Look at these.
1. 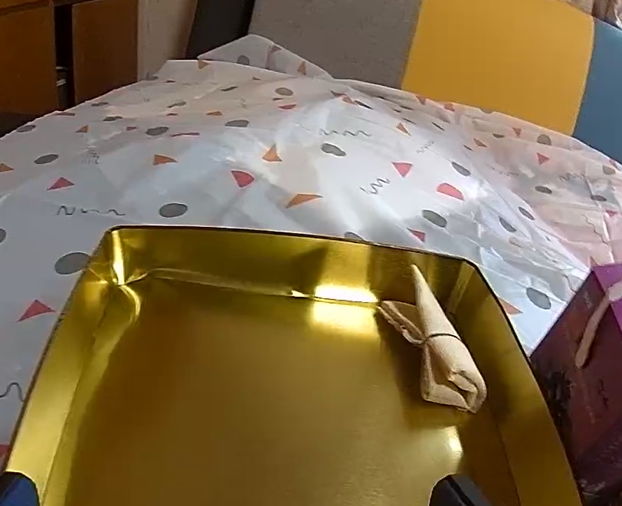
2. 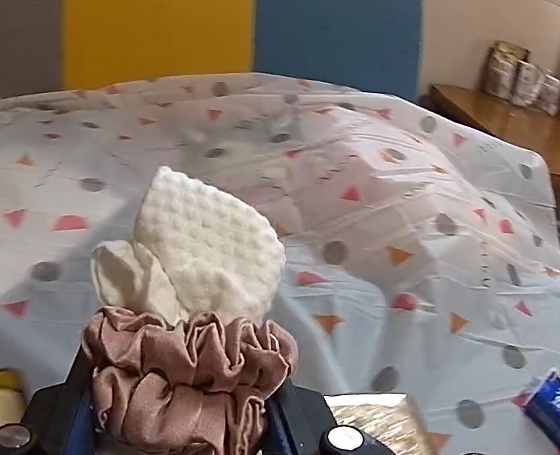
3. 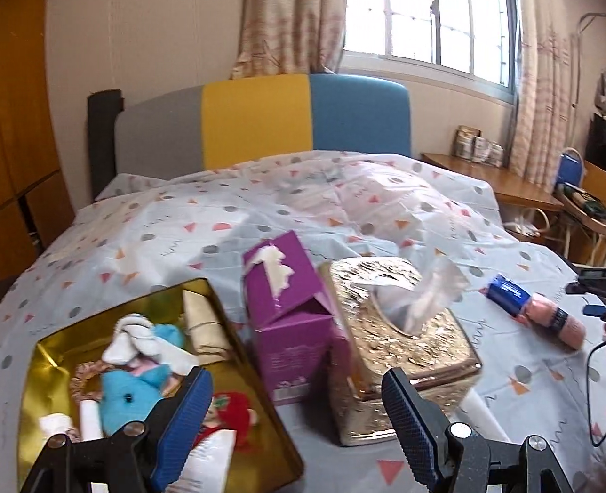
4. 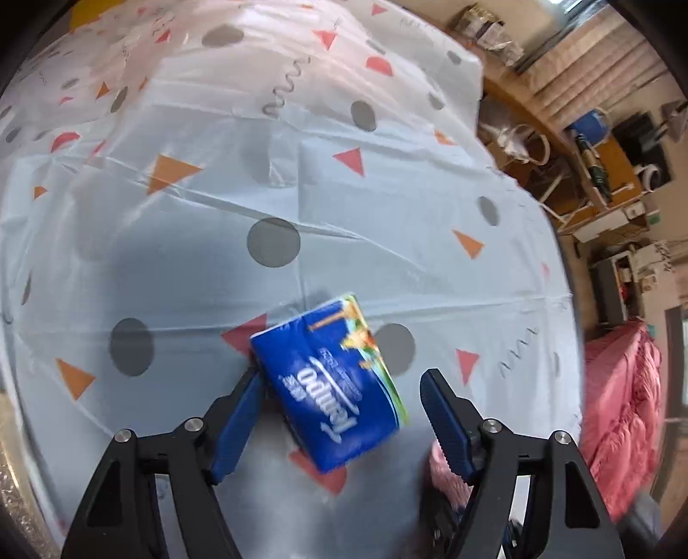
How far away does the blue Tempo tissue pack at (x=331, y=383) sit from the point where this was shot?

The camera is 112 mm from the blue Tempo tissue pack at (x=331, y=383).

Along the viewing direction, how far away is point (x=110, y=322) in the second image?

About 94 mm.

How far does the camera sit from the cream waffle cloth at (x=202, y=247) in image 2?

I'd estimate 111 mm.

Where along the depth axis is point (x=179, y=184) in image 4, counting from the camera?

124 mm, roughly.

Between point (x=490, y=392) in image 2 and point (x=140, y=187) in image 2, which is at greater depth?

It's point (x=140, y=187) in image 2.

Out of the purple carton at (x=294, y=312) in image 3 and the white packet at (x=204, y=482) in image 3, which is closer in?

The white packet, it seems.

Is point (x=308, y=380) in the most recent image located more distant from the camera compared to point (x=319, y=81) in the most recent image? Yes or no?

No

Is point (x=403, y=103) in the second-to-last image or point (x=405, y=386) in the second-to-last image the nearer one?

Point (x=405, y=386) in the second-to-last image is closer to the camera.

